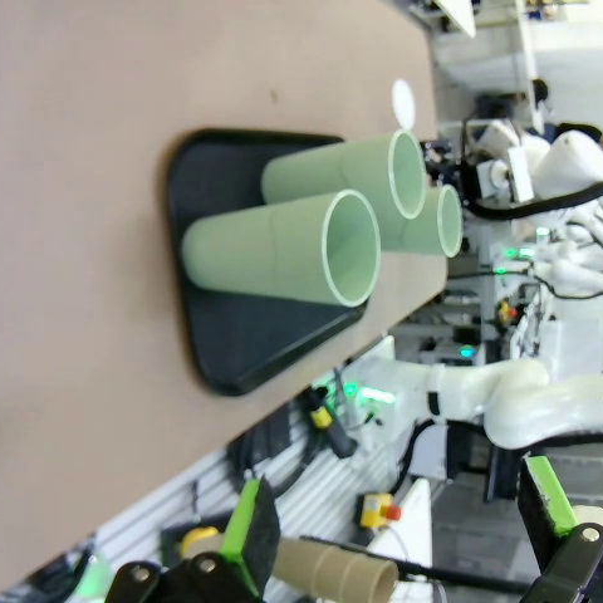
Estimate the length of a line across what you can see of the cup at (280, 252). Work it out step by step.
Real size: about 7.1 cm
Opposite edges: (280, 204), (280, 297)
Size in pixels = 297 - 204 = 93 px
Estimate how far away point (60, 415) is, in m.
0.28
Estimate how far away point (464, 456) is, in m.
2.82
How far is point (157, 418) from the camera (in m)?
0.37
